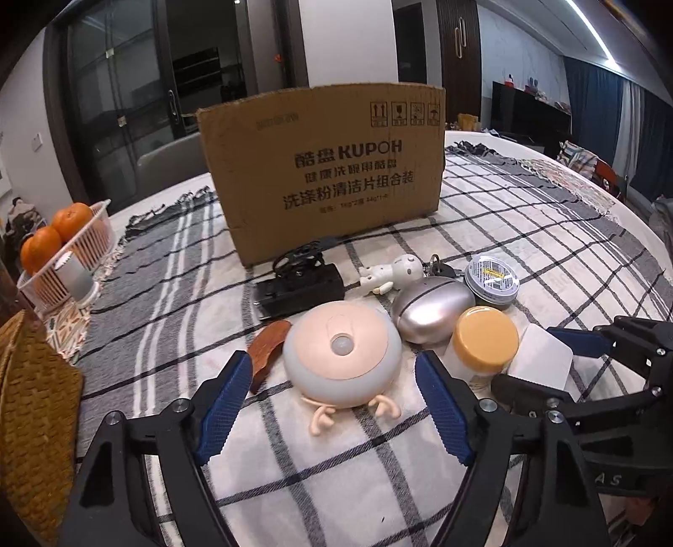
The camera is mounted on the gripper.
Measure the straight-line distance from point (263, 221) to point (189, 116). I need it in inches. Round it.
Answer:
142 in
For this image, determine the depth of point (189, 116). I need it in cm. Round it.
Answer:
246 cm
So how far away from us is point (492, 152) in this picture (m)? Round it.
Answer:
0.51 m
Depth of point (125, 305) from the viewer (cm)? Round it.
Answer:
22 cm
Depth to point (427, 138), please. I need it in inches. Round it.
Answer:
8 in
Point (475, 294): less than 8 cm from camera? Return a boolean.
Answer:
False
